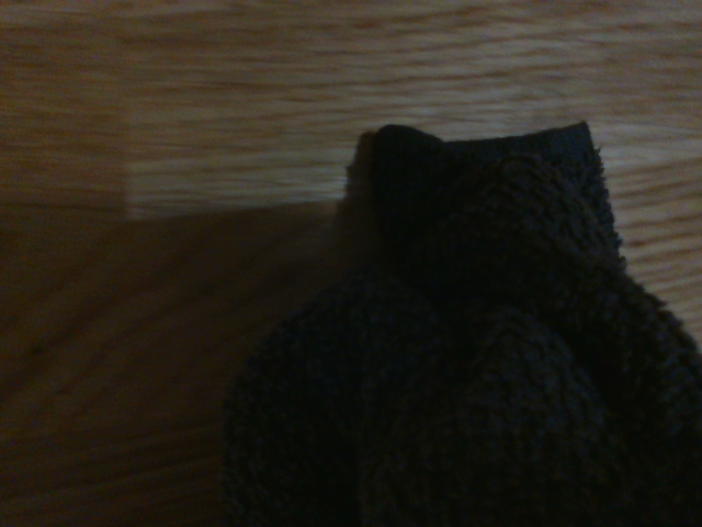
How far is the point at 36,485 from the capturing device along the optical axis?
6.44 inches

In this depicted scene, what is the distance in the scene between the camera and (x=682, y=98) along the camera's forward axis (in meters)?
0.180

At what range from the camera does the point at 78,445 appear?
6.46 inches

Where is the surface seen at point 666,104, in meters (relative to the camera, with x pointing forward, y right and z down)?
(0.179, 0.084, -0.041)

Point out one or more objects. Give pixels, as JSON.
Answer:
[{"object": "cloth", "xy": [483, 362]}]

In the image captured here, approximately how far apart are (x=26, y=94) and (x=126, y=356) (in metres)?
0.067

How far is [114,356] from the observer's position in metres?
0.164

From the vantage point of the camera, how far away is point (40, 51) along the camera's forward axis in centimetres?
16.1

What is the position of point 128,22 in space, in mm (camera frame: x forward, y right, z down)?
(163, -54, -57)

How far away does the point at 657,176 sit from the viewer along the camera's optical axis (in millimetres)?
180

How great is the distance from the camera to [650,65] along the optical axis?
179 millimetres

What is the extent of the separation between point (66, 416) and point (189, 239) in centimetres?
5.2

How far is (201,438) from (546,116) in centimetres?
12.1

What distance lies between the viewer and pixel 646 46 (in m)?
0.179

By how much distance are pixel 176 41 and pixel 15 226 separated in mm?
59
